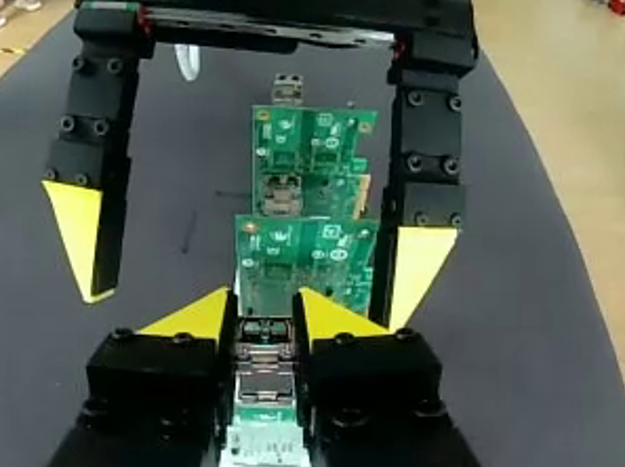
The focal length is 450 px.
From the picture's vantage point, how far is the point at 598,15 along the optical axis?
2915 millimetres

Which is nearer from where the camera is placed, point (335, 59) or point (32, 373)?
point (32, 373)

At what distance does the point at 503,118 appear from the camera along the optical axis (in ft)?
1.57

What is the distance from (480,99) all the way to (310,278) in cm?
40.8

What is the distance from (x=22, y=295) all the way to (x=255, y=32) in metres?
0.28

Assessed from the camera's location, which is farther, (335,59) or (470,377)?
(335,59)

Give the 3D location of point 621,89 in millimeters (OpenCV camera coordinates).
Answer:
(1870, -730, 2084)

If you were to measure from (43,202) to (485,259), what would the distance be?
0.38 metres

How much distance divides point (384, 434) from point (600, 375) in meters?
0.30

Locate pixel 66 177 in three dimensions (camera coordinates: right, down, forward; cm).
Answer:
(-7.6, -1.4, 12.3)

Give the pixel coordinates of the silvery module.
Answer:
[264, 383]

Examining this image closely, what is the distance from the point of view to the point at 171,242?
33.8 centimetres

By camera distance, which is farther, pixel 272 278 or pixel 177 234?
pixel 177 234

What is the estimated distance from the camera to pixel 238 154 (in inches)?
16.29

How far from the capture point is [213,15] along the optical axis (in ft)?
0.43

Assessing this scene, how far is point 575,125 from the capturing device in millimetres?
1792

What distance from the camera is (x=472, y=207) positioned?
0.39 meters

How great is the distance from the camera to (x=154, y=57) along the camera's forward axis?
1.696 ft
